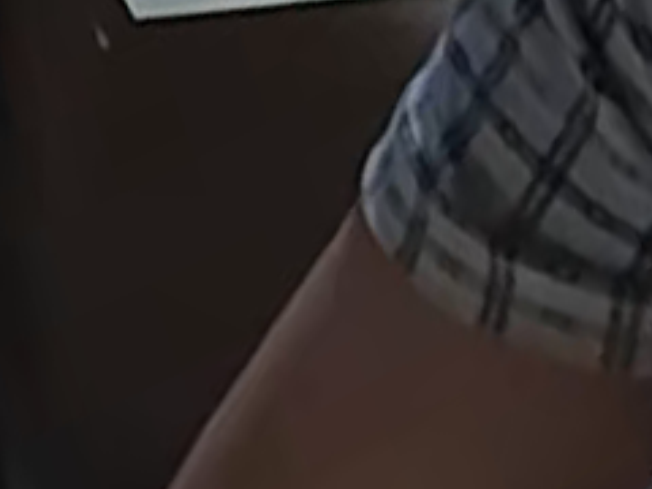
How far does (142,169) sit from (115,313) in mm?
60

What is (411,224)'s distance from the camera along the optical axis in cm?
34.1

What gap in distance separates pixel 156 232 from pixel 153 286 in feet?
0.076

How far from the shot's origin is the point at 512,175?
1.065 feet

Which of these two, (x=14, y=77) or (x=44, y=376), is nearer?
(x=44, y=376)

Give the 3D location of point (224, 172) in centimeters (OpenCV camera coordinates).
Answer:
(-3.9, -2.7, 65.8)

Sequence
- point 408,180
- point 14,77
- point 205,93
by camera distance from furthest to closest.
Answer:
point 14,77 → point 205,93 → point 408,180

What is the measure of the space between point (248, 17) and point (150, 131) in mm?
60

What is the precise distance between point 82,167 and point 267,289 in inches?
3.83

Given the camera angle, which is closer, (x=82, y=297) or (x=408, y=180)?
(x=408, y=180)

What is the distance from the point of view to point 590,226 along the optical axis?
315 millimetres

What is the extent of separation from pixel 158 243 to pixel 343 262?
29.6 centimetres

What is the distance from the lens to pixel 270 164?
669 mm

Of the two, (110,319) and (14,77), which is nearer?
(110,319)

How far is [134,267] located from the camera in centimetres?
65.8

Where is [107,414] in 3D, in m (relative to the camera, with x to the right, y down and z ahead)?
(-0.085, 0.066, 0.679)

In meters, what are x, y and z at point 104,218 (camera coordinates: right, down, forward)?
(-0.082, -0.009, 0.642)

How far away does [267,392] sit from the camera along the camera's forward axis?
0.375 metres

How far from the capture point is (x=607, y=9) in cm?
30.6

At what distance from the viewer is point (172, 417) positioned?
69.2 centimetres

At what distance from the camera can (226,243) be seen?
2.204 feet

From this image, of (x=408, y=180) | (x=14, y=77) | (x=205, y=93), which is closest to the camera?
(x=408, y=180)

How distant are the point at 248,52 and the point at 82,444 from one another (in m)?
0.165
